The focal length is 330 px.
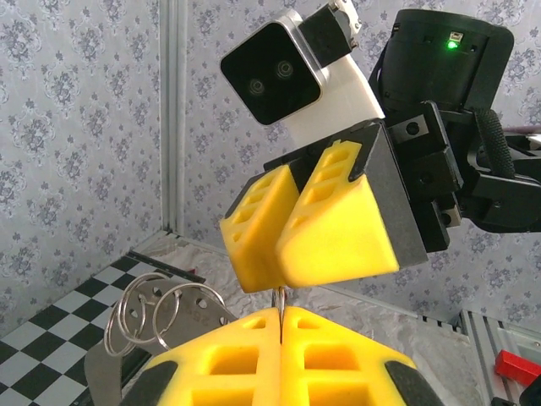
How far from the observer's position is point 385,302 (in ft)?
2.431

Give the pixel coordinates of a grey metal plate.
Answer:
(106,372)

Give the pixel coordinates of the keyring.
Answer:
[279, 298]

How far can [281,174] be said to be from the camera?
0.153m

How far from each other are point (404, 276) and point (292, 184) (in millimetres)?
665

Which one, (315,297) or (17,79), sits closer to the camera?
(17,79)

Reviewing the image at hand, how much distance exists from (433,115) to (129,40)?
0.644m

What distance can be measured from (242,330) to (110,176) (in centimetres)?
67.6

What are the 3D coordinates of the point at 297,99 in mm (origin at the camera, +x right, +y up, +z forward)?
(11, 51, 163)

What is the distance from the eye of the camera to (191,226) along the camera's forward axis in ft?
2.938

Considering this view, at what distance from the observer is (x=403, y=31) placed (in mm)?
199

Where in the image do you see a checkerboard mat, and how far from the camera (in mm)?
[51,339], 474 mm

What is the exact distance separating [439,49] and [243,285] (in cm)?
17.6

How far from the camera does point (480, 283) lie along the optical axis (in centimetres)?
68.3

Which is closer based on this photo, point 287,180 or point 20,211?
point 287,180

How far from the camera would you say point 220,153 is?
785mm

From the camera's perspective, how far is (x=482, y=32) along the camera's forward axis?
188 mm

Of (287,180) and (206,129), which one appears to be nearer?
(287,180)

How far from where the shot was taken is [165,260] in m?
0.738

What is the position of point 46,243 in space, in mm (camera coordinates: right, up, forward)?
(-390, -68, 562)
